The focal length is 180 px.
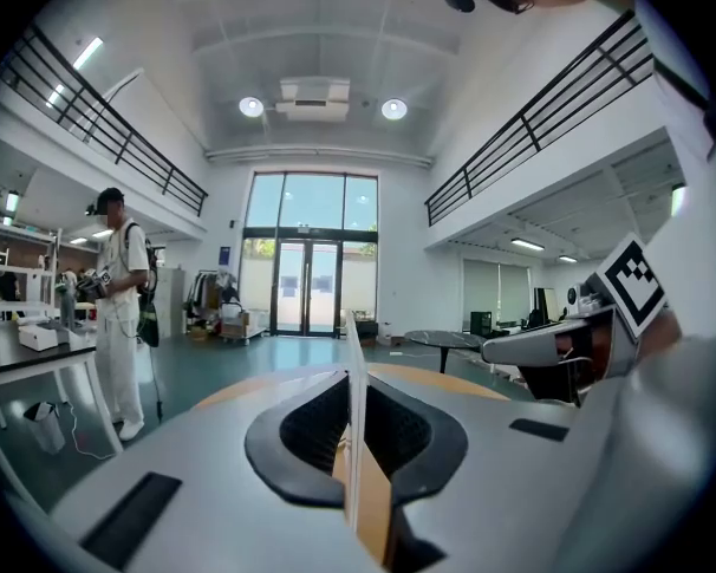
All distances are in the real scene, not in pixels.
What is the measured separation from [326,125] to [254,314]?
479.6cm

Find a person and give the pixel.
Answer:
[119,310]

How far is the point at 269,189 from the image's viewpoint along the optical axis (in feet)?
12.42

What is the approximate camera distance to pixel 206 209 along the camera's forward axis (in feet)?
10.74

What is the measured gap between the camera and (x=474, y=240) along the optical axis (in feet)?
12.43

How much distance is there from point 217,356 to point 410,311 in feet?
12.32

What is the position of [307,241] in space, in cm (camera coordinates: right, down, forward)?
(-114.5, -103.4, 393.5)

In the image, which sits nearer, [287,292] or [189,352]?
[189,352]

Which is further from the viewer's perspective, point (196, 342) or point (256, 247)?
point (256, 247)

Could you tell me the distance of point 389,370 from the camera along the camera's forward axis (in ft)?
2.33

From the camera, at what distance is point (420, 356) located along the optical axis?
2915mm

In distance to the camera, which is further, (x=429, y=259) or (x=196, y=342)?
(x=429, y=259)

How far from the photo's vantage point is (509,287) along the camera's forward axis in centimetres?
441.7

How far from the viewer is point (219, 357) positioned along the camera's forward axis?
7.124ft

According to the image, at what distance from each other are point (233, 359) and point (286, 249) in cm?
255.8

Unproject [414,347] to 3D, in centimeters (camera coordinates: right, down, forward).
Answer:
(110.6, 120.3, 335.2)

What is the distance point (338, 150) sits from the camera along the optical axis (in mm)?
3517

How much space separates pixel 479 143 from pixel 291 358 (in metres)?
4.76
